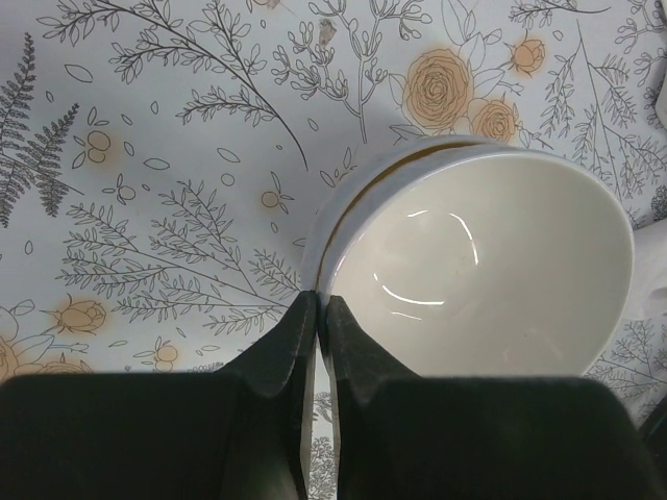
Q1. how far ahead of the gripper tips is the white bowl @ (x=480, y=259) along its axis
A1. about 1.6 in

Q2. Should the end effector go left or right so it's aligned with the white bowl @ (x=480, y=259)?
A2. right

